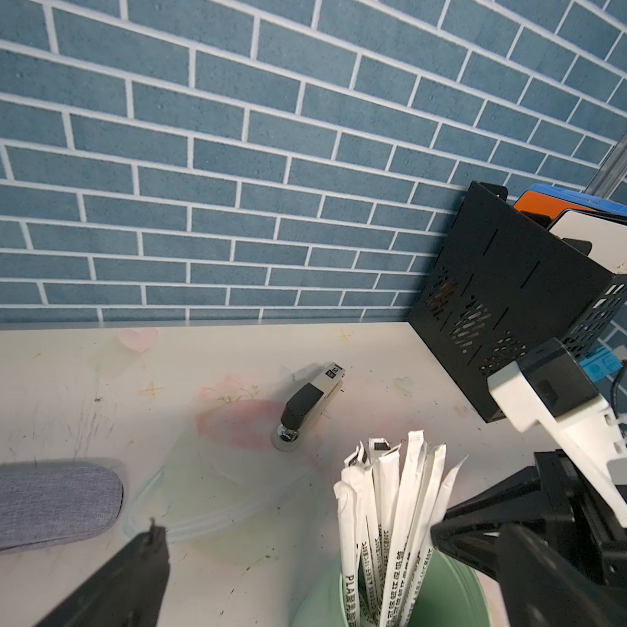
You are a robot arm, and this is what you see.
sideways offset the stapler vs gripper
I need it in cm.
Left 2.6 centimeters

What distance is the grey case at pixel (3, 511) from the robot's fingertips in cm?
35.1 centimeters

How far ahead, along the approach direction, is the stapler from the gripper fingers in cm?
29.4 centimeters

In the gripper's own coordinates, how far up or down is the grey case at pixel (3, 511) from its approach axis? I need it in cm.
Down 16.8 centimeters

